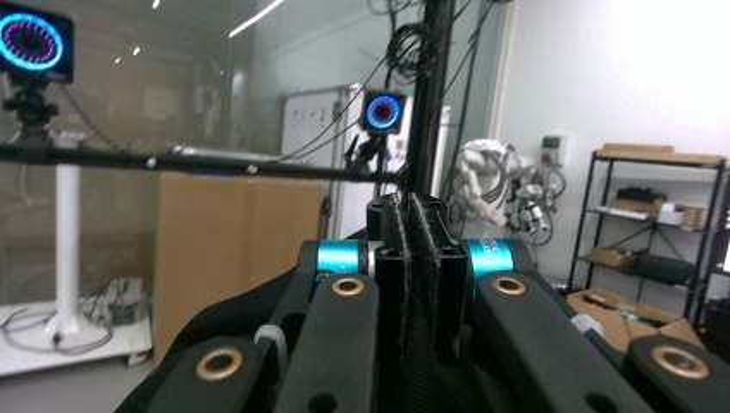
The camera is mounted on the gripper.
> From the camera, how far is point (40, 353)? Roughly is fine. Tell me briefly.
1.4 meters or so.
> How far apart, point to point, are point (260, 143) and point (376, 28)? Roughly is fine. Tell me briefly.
That's roughly 1.3 meters.
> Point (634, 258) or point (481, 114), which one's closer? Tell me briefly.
That would be point (634, 258).
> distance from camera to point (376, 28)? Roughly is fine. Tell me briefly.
Estimated at 2.8 meters.
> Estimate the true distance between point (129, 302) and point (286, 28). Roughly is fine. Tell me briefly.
It's about 1.8 meters.
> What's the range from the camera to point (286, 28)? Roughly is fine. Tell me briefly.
That's 2.4 meters.
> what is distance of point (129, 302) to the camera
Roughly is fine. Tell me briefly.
Its depth is about 1.9 meters.
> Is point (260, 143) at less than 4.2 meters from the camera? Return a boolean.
true
